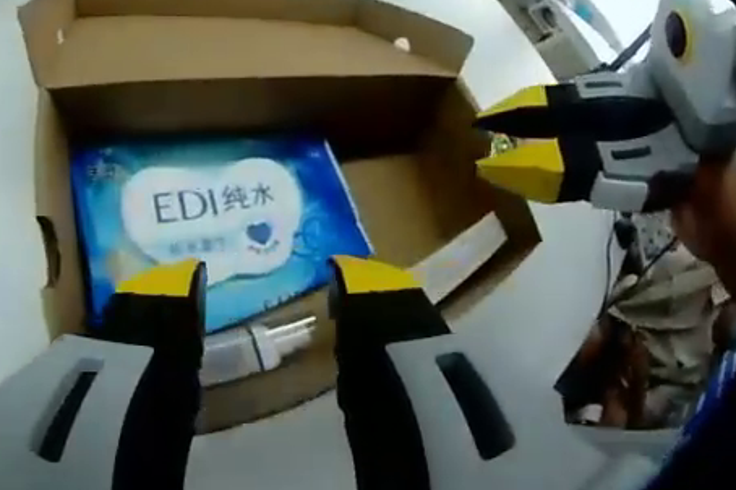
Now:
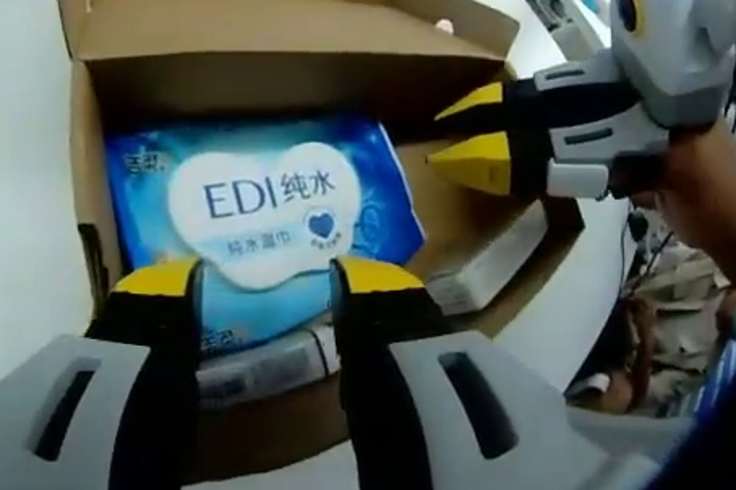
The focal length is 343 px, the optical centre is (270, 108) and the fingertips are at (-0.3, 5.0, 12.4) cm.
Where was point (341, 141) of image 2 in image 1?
[285, 157]
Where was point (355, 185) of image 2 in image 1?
[297, 198]
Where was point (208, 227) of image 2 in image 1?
[154, 231]
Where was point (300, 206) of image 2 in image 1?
[240, 215]
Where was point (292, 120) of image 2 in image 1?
[237, 138]
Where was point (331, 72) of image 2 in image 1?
[282, 94]
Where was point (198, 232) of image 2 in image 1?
[145, 235]
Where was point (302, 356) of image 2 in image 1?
[236, 351]
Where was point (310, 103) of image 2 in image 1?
[256, 122]
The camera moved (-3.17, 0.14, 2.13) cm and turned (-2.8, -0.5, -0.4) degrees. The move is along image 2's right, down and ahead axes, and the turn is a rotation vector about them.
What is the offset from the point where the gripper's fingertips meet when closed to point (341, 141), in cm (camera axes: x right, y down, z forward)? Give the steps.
In image 1: (285, 157)
Lens distortion: small
Without the rotation = (285, 157) rotated by (2.8, 0.5, 0.4) degrees = (288, 140)
Parallax in x = 288 - 341 = -53 px
Pixels from centre = 288 - 270 = 18 px
Depth = (focal length × move right - pixels from centre × move ahead) / parallax = (343 × (-3.17) - 18 × 2.13) / (-53) = (-1087.31 - 38.34) / (-53) = -1125.65 / (-53) = 21.2 cm
Right of the camera = (x - centre x) × depth / focal length = (341 - 270) × 21.2 / 343 = 4.4 cm
Down from the camera = (y - centre y) × depth / focal length = (141 - 108) × 21.2 / 343 = 2.0 cm
From the fingertips = (right, down, depth) - fingertips = (4.4, 2.0, 21.2) - (-0.3, 5.0, 12.4) = (4.7, -3.0, 8.8) cm
Between the fingers? no
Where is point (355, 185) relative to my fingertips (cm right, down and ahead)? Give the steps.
In image 1: (297, 198)
Lens distortion: small
Without the rotation = (297, 198) rotated by (2.8, 0.5, 0.4) degrees = (299, 181)
Parallax in x = 299 - 355 = -56 px
Pixels from centre = 299 - 270 = 29 px
Depth = (focal length × move right - pixels from centre × move ahead) / parallax = (343 × (-3.17) - 29 × 2.13) / (-56) = (-1087.31 - 61.77) / (-56) = -1149.08 / (-56) = 20.5 cm
Right of the camera ≈ 5.3 cm
Down from the camera ≈ 4.8 cm
From the fingertips = (right, down, depth) - fingertips = (5.3, 4.8, 20.5) - (-0.3, 5.0, 12.4) = (5.6, -0.2, 8.1) cm
Between the fingers? no
